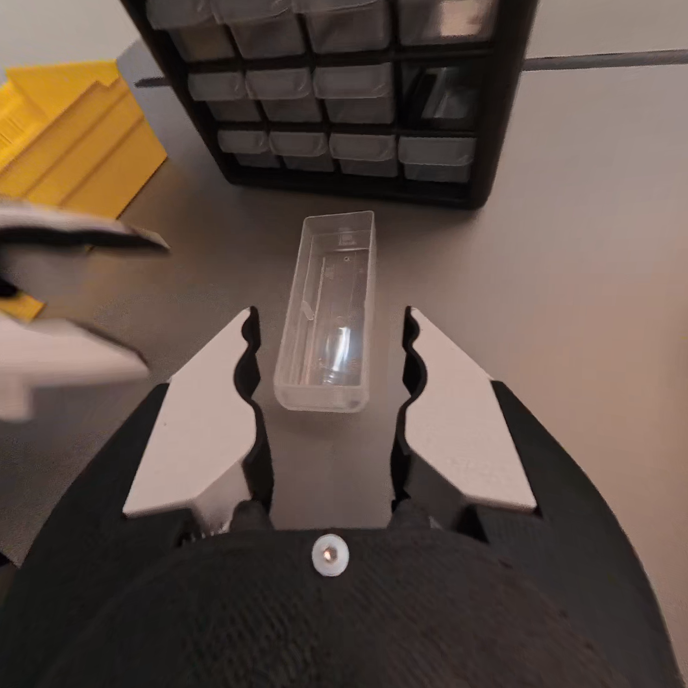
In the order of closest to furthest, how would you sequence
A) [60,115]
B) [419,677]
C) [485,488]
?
[419,677], [485,488], [60,115]

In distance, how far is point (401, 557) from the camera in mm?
51

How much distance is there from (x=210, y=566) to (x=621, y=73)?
0.48 metres

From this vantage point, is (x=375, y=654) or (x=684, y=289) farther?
(x=684, y=289)

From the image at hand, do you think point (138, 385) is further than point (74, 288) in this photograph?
No

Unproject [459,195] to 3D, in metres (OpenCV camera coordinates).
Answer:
(0.092, -0.120, 0.255)

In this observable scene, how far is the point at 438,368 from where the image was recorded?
0.10 m

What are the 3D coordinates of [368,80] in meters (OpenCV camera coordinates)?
(0.016, -0.176, 0.207)

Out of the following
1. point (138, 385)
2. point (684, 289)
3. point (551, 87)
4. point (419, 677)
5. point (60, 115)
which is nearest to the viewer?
point (419, 677)

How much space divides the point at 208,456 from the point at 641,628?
0.255 feet

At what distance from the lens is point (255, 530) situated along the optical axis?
0.187 ft

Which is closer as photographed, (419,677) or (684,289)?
(419,677)

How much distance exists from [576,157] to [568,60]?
0.15 m

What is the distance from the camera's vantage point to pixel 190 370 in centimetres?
9.4

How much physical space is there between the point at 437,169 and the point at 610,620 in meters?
0.28

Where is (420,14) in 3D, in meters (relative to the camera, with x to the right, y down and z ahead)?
(0.042, -0.183, 0.172)

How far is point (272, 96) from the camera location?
235 mm

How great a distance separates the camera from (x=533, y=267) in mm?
237

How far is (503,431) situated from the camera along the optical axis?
7.7cm

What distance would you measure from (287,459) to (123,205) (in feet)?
1.20

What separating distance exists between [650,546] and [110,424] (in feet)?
1.14

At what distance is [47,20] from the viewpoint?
197.8 centimetres

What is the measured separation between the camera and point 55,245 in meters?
0.16
